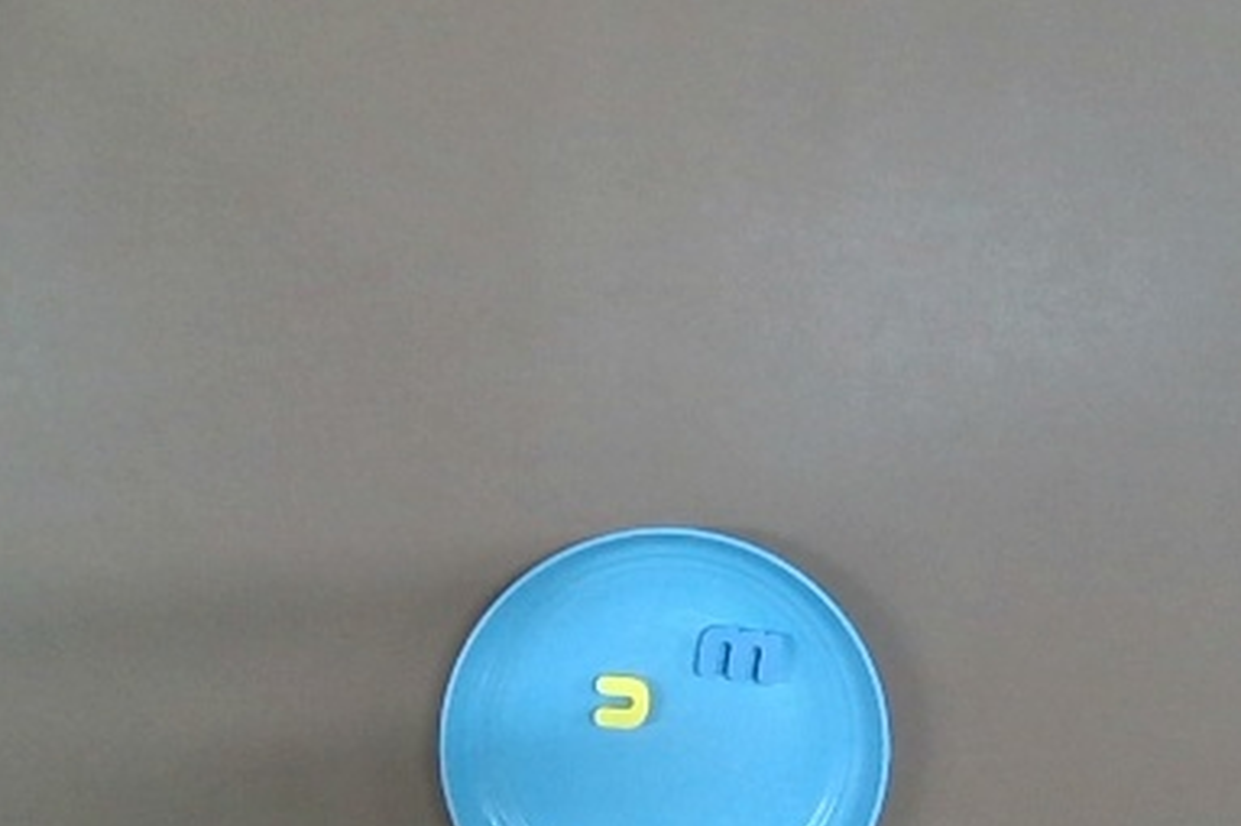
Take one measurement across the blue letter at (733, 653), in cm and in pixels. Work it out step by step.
Physical size ~ 4.2 cm
Endpoints: (694, 649), (787, 660)
Size in the image = sqrt((787 - 694)**2 + (660 - 649)**2) = 94 px
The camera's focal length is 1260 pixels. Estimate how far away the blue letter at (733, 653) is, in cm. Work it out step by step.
Depth = focal length * physical size / size in the image = 1260 * 4.2 / 94 = 56.3 cm
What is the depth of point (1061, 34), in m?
0.554
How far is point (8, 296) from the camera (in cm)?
55.9
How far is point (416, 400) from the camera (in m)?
0.564
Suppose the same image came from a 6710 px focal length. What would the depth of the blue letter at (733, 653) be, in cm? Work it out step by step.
Depth = focal length * physical size / size in the image = 6710 * 4.2 / 94 = 299.8 cm
